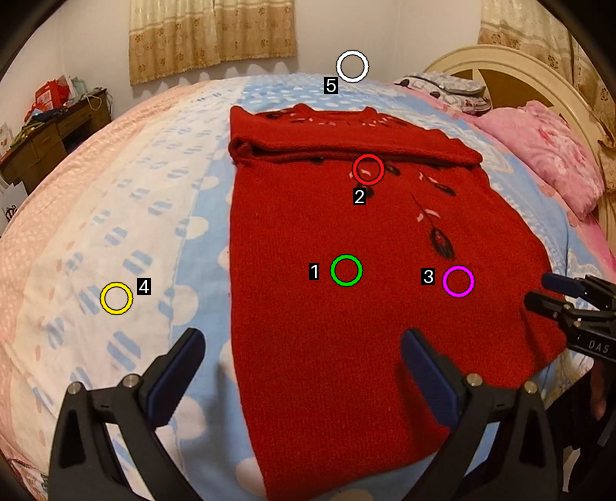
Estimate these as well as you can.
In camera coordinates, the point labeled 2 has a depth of 23.8 cm.
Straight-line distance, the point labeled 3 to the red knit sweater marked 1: 9.0 cm.
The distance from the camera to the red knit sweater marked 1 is 15.1 cm.
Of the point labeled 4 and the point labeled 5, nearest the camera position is the point labeled 4.
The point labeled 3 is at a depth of 14.8 cm.
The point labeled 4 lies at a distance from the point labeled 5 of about 239.6 cm.
